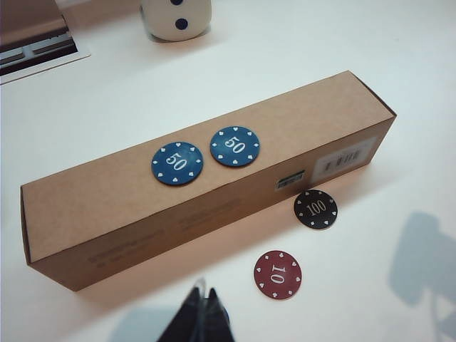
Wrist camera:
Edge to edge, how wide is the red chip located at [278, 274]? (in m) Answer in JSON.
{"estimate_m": 0.039}
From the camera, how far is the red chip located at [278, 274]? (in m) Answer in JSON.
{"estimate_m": 0.263}
